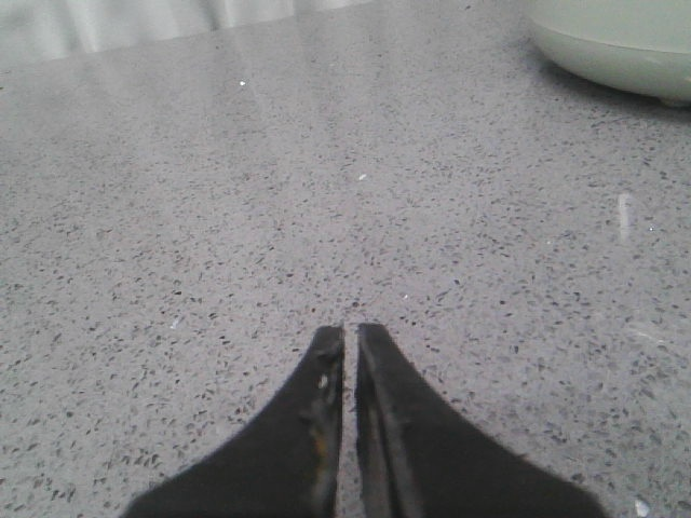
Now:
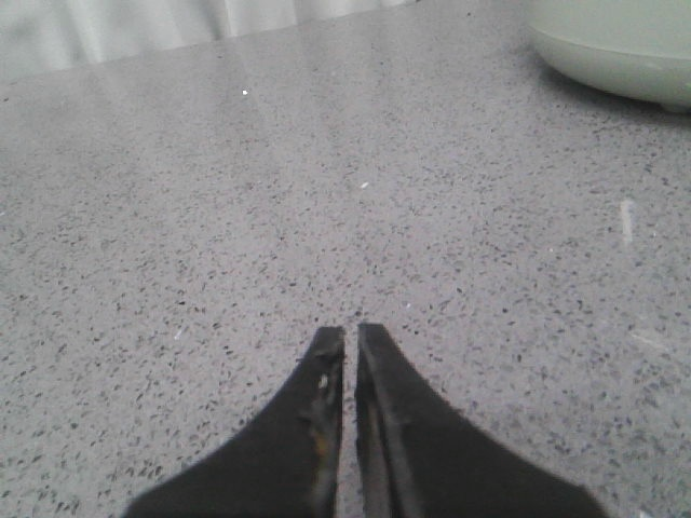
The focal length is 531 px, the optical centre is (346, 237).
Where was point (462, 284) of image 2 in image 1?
[460, 276]
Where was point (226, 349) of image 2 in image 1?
[222, 338]
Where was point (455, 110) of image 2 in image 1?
[453, 103]
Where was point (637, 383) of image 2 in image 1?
[634, 375]
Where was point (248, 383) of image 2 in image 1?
[245, 373]
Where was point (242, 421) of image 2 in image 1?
[238, 410]
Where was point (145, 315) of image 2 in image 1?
[141, 305]
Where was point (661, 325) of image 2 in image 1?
[658, 317]
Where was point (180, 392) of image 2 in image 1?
[176, 381]
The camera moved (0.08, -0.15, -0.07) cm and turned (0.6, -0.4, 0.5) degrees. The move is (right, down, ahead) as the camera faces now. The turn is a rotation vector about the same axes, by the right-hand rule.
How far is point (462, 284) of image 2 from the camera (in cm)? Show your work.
Match in image 1: (460, 276)
Lens distortion: small
Corrected for the turn = (460, 276) rotated by (-0.6, 0.4, -0.5) degrees = (464, 281)
Parallax in y = 281 - 284 = -3 px, too small to triangulate
Estimated depth: about 20.5 cm
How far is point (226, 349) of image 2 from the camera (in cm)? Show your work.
Match in image 1: (222, 338)
Lens distortion: small
Corrected for the turn = (222, 338) rotated by (-0.6, 0.4, -0.5) degrees = (227, 345)
Parallax in y = 345 - 349 = -4 px, too small to triangulate
Estimated depth: about 19.7 cm
